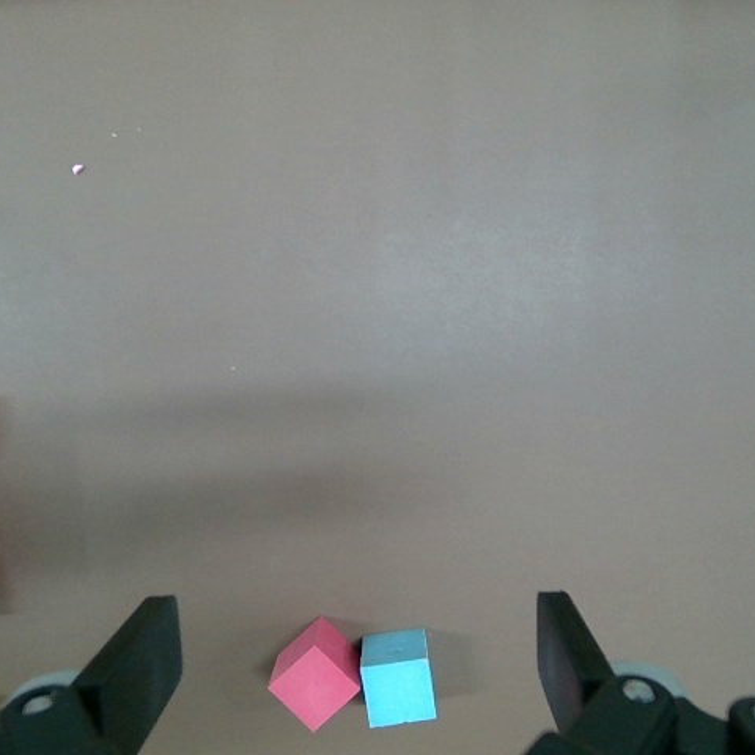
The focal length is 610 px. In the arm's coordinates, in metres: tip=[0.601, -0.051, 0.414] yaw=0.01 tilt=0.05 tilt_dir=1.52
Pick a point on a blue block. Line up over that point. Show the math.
Blue block: pixel (398, 685)
Going straight down, the gripper lands at: (383, 413)
Offset right in the picture ≈ 0.011 m
Offset up in the picture ≈ -0.241 m
Picture right, in the arm's axes = (cos(yaw), sin(yaw)) = (cos(0.01), sin(0.01)) = (1.000, 0.010)
Picture up, in the arm's axes = (-sin(yaw), cos(yaw)) = (-0.010, 1.000)
Move = offset right × picture right + offset up × picture up = 0.011 × (1.000, 0.010) + (-0.241) × (-0.010, 1.000) = (0.013, -0.241) m
Target = tip + move = (0.601, -0.051) + (0.013, -0.241) = (0.614, -0.292) m
Length of the move = √(0.013² + (-0.241)²) = 0.241 m
Lined up before moving (within 0.02 m)? 0.241 ≥ 0.02, so no
